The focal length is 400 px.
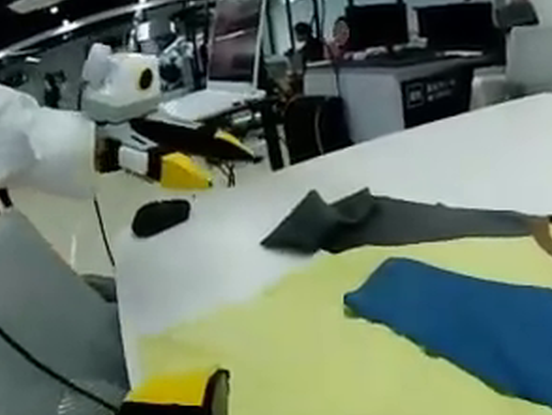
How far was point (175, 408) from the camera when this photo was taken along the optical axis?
9.1 cm

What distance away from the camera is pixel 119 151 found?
0.357 meters

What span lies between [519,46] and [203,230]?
7.787ft

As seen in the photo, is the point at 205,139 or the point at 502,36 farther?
the point at 502,36

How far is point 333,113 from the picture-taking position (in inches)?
103.31

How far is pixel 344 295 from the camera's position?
13.14 inches

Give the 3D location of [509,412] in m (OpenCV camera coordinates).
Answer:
(0.132, 0.128, 0.186)

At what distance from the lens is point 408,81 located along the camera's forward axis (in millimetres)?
2124

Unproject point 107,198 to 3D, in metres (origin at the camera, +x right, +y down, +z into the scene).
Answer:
(-1.579, -0.077, 3.438)

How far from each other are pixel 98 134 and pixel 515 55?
2491 millimetres

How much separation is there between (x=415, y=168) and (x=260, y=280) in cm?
33.4

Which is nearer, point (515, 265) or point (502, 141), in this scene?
point (515, 265)

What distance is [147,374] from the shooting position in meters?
0.310

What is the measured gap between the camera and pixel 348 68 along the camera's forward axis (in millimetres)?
2483

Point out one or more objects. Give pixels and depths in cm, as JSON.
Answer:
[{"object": "dark sleeve", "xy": [337, 222], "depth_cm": 44.4}, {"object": "blue sleeve", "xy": [543, 331], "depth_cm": 22.8}]

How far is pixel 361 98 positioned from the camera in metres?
2.457

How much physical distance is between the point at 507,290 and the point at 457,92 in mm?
2307

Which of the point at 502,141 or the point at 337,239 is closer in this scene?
the point at 337,239
